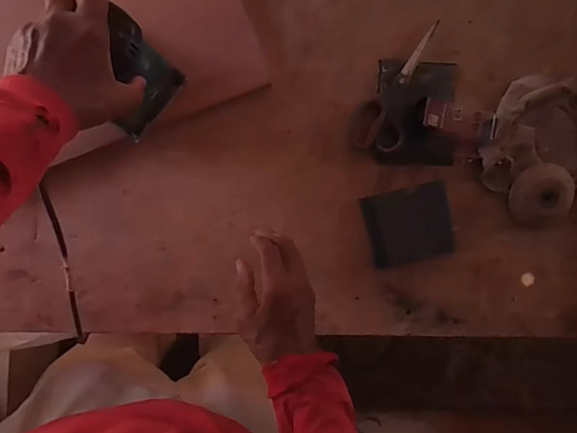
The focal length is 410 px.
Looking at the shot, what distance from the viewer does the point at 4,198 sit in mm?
291

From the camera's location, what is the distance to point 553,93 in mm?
583

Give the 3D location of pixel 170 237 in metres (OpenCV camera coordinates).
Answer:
(-0.158, 0.028, 0.550)

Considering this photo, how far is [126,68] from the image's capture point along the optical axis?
39.5 cm

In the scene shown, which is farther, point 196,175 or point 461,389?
point 461,389

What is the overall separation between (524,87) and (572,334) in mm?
367

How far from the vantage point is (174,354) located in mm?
1142

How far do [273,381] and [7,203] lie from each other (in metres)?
0.266

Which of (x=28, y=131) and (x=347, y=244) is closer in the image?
(x=28, y=131)

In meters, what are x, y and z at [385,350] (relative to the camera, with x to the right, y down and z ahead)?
(0.339, 0.472, 1.443)

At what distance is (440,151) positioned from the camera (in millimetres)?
566

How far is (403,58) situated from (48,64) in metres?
0.430

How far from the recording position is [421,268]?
1.906 ft

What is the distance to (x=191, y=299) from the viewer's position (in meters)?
0.554

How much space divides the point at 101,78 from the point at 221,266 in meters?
0.278

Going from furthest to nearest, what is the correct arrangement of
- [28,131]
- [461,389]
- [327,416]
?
[461,389] > [327,416] > [28,131]

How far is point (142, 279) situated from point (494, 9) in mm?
610

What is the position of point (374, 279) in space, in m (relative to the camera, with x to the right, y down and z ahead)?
(0.119, 0.087, 0.568)

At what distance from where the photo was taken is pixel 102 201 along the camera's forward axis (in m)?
0.533

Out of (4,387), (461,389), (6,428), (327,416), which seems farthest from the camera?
(461,389)

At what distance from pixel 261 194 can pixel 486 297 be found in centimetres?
35.9

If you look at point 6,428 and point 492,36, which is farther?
point 492,36

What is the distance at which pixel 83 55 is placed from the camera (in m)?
0.351
